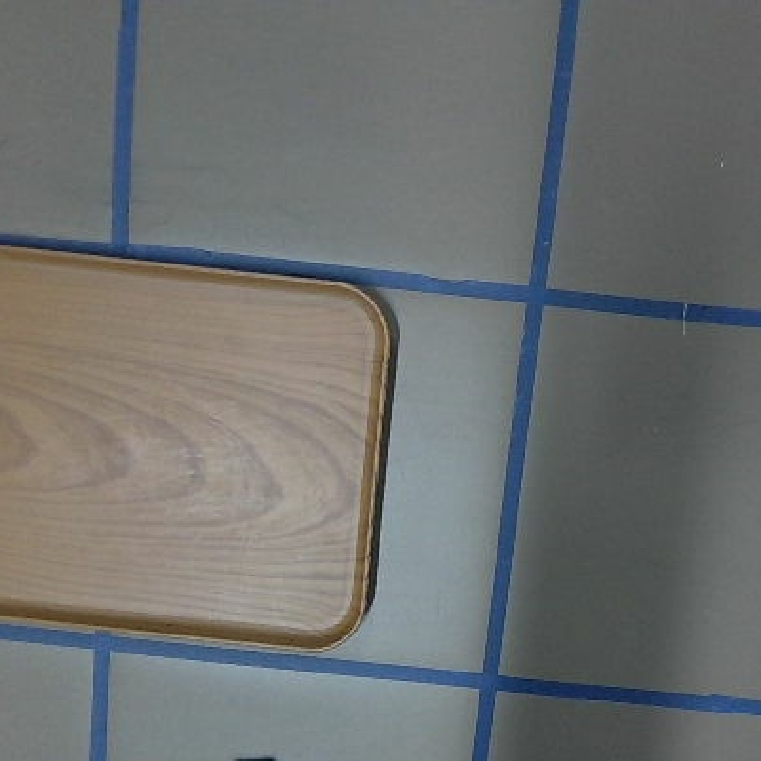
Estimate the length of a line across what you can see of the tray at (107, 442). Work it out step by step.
True size ≈ 22.4 cm
Edges: (95, 627), (132, 262)
Apparent size = √((132 - 95)² + (627 - 262)²) = 367 px
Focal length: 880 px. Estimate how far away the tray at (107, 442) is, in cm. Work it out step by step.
Depth = focal length × true size / apparent size = 880 × 22.4 / 367 = 53.7 cm
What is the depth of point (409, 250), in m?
0.509
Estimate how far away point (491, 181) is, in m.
0.502
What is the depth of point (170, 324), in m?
0.514
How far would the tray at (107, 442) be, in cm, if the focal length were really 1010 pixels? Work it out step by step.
Depth = focal length × true size / apparent size = 1010 × 22.4 / 367 = 61.6 cm
